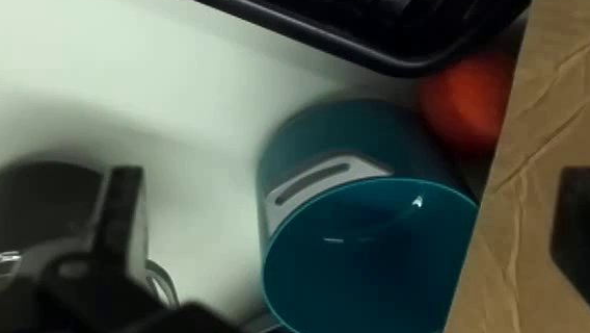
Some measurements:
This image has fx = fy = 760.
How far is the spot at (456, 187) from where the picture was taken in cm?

Looks like 35.8 centimeters.

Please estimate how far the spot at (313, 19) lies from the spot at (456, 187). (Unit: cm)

About 10.0 centimeters.

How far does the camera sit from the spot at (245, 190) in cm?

Roughly 44.8 centimeters.

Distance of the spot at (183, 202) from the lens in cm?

I'd estimate 44.9 centimeters.

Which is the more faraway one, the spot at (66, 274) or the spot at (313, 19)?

It's the spot at (313, 19).

